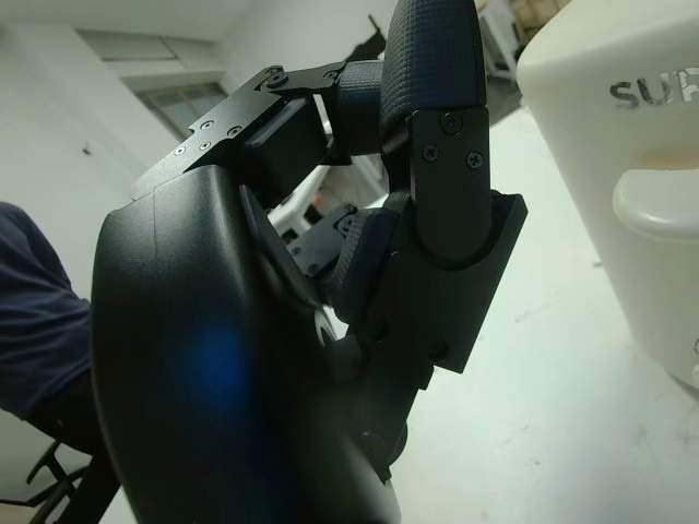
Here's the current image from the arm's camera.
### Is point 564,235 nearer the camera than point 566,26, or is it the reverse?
Point 566,26

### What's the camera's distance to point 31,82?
7.2 feet

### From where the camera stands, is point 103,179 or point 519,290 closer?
Point 519,290

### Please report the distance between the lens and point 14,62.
7.0 feet

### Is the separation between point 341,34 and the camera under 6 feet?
No

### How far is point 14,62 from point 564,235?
10.9 feet

